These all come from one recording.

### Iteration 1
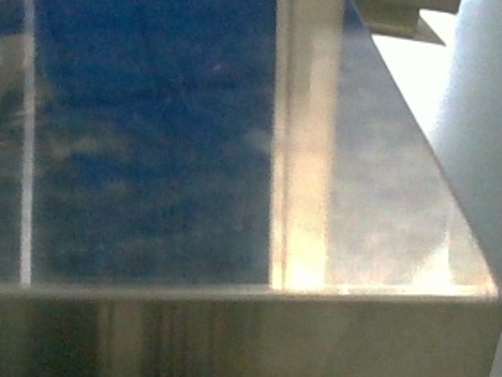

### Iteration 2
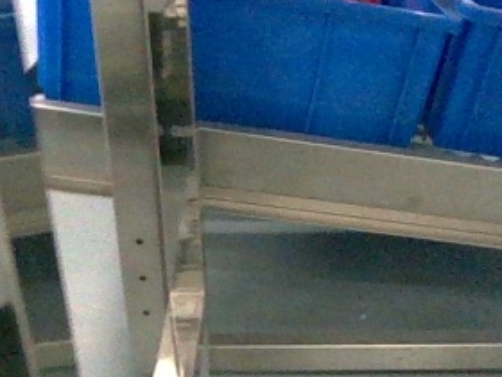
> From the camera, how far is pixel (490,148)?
Close to 0.880 m.
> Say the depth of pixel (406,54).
The camera is 0.817 m from pixel (406,54).
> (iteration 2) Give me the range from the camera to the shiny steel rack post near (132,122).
That's 0.731 m.
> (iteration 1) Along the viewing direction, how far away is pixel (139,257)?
Pixel (139,257) sits about 0.199 m away.
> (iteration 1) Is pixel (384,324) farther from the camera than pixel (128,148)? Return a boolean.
false
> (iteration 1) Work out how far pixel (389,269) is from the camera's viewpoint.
Close to 0.193 m.
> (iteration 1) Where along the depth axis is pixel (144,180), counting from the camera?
0.244 m.
